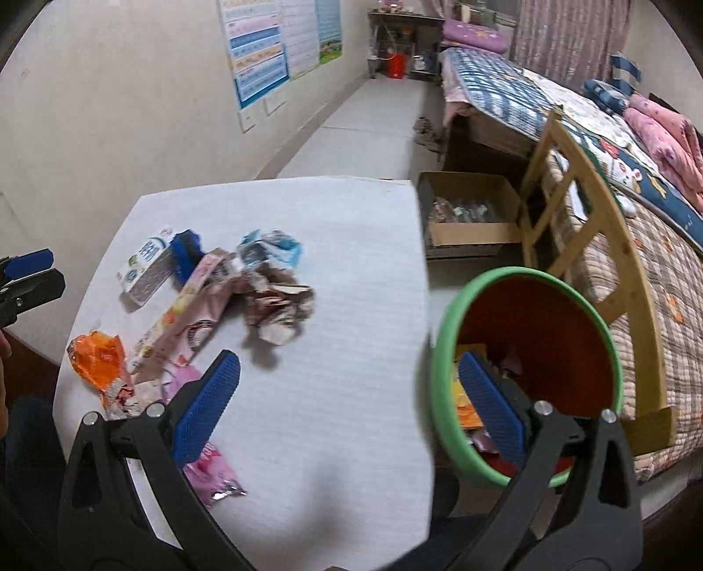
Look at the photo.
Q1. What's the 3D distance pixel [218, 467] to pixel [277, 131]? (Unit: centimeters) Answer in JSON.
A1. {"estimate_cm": 125.5}

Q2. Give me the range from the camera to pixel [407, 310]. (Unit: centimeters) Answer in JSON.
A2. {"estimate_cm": 27.8}

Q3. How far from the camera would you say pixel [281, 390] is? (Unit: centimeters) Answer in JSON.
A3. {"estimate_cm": 23.5}

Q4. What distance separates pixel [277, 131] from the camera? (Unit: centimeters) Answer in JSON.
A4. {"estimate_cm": 109.1}

